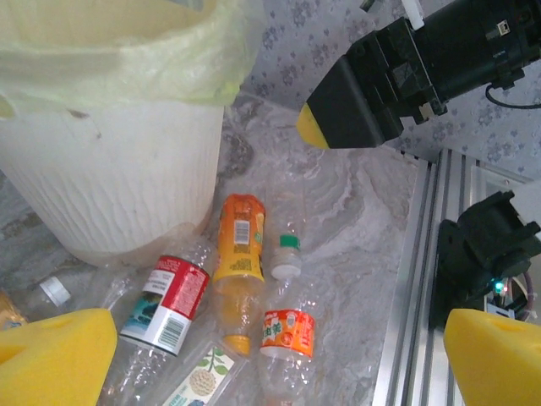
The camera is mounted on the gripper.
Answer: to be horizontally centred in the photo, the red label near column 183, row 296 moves right.
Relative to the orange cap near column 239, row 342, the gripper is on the right.
